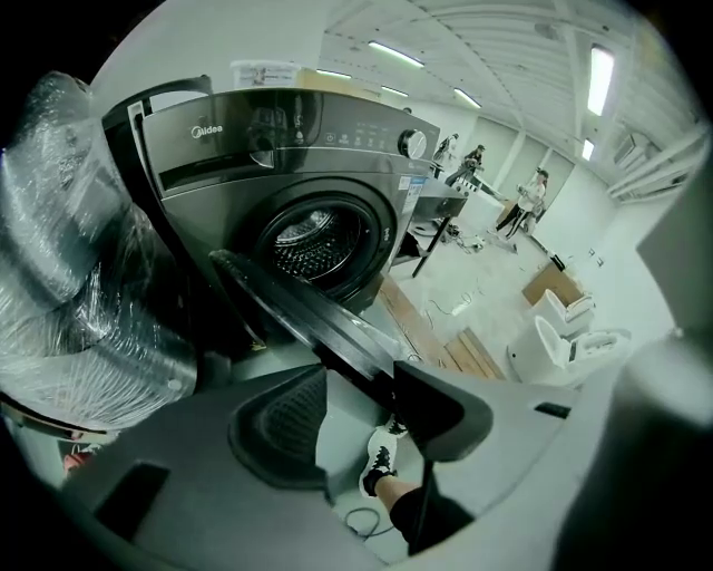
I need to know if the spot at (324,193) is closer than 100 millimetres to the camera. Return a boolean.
false
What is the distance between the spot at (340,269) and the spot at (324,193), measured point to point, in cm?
Looks like 36.1 centimetres.
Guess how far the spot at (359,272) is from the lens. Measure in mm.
Maybe 616 millimetres.
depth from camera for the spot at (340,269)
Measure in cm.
I'd estimate 64.8 centimetres.
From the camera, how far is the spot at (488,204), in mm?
Its depth is about 2337 millimetres.
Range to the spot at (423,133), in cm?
About 29.3 centimetres from the camera.
